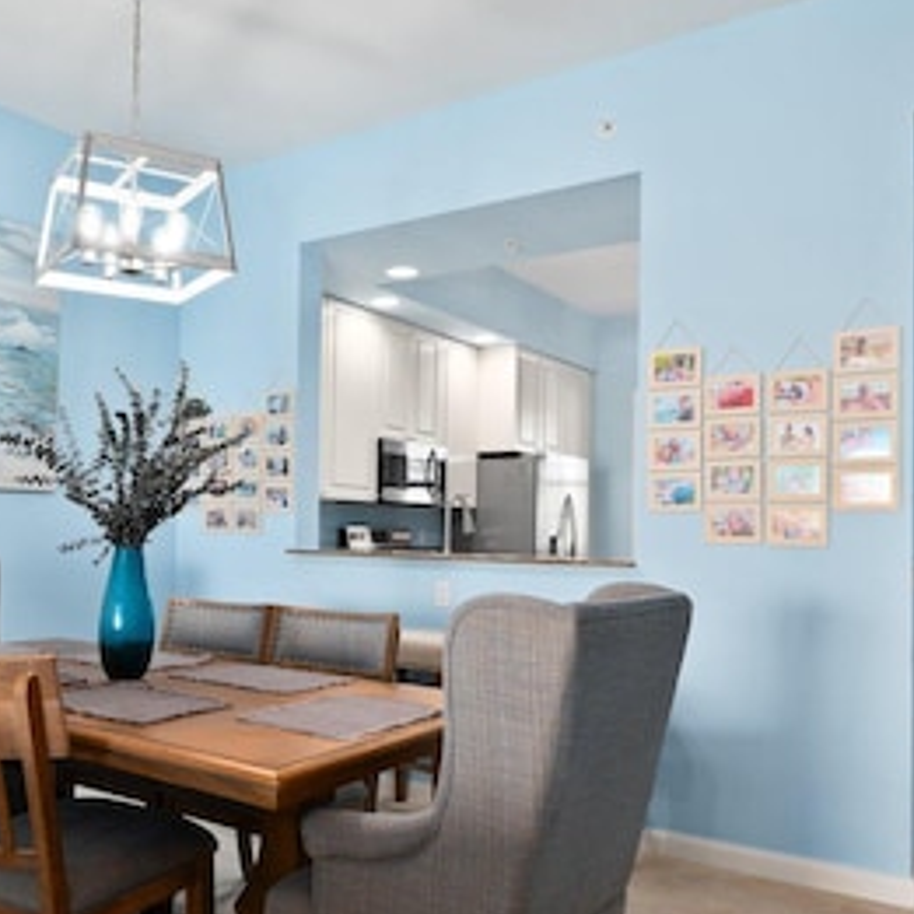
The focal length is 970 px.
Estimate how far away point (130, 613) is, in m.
2.48
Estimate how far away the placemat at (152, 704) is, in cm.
218.2
